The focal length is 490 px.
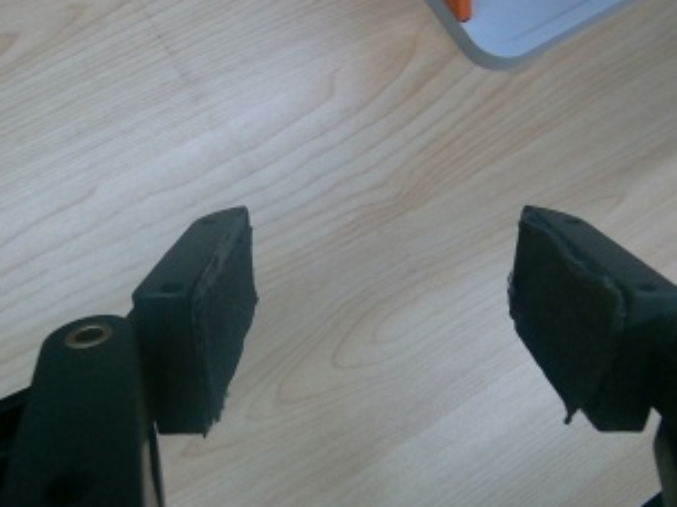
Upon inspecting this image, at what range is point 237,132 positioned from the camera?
245 millimetres

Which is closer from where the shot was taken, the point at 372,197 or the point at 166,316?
the point at 166,316

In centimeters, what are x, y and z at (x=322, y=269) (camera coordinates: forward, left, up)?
(23.3, 0.7, -0.8)

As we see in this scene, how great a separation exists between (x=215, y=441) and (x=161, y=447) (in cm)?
2.3

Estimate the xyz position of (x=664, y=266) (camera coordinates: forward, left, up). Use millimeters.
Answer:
(244, -168, -7)

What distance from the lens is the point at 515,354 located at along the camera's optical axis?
0.754 feet

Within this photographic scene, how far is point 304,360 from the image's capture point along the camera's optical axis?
22.3cm

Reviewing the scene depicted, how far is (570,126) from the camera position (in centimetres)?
25.7

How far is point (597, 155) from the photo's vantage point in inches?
10.03

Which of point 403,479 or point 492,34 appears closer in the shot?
point 403,479

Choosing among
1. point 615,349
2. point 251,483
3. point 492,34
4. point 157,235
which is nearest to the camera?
point 615,349

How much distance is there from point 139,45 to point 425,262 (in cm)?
18.3

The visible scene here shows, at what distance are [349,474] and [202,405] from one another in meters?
0.15

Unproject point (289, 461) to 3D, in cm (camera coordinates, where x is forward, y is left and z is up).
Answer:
(21.4, 2.2, -9.2)

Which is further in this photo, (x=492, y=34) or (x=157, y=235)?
(x=492, y=34)

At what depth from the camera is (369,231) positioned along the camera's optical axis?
0.24 metres

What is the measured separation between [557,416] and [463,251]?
89 mm

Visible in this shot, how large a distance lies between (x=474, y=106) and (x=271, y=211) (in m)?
0.12

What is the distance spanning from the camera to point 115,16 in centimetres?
25.4

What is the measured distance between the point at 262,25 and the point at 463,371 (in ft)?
0.67

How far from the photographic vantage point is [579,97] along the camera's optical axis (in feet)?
0.86

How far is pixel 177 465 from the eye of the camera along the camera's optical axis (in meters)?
0.21

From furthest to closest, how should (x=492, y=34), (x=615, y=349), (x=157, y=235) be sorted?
(x=492, y=34) → (x=157, y=235) → (x=615, y=349)
